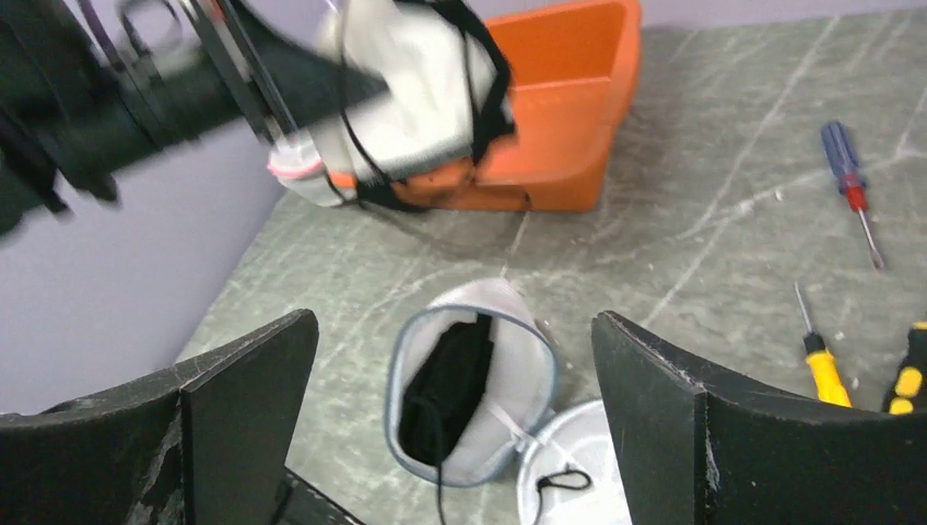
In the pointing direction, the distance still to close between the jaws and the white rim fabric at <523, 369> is 12.9 centimetres.
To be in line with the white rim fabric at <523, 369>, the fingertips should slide 5.3 centimetres right.
